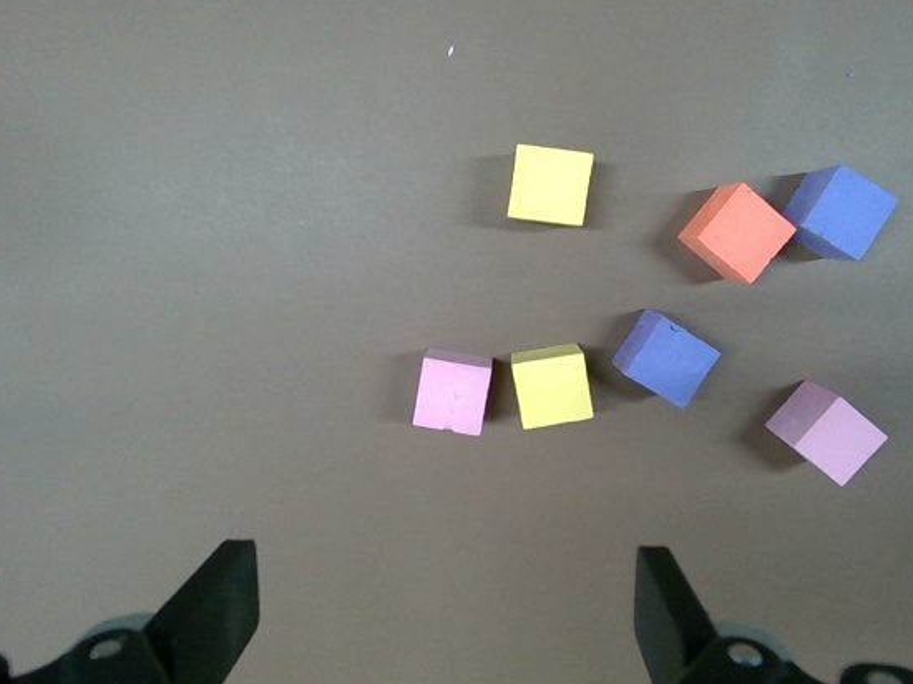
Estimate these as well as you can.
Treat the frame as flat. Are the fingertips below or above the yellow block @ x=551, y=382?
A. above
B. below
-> B
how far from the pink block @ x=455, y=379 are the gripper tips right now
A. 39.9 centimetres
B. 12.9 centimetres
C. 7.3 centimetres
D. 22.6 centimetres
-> A
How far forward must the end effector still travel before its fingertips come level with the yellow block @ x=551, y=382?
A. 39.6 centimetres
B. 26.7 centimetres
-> A
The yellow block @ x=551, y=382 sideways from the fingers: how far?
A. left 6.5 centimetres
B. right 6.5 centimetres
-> B
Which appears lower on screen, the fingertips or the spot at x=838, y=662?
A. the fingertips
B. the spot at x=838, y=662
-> B
